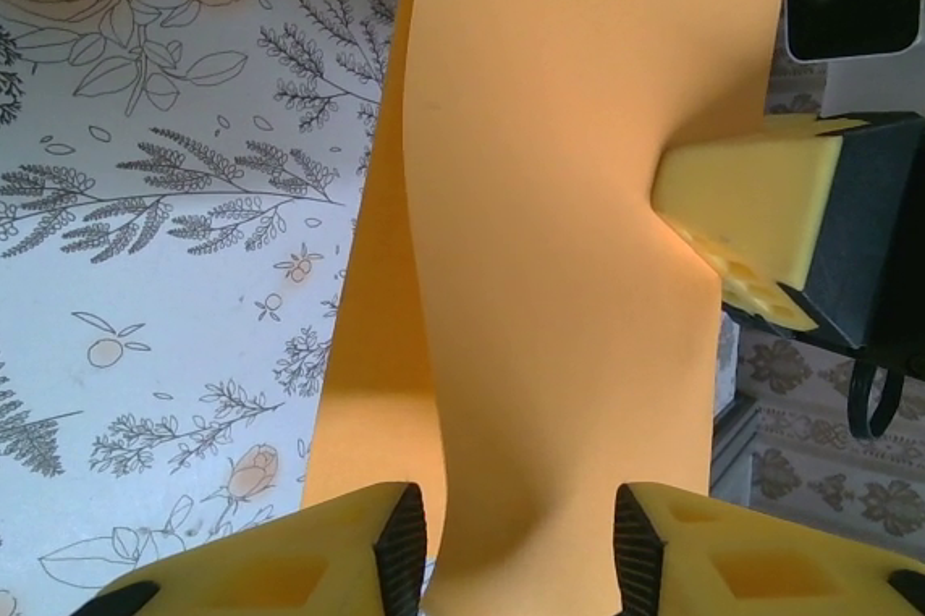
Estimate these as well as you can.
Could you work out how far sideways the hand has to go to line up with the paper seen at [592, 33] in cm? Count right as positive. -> 1.5
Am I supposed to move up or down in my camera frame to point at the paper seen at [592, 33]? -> up
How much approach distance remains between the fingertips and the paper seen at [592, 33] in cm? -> 6.7
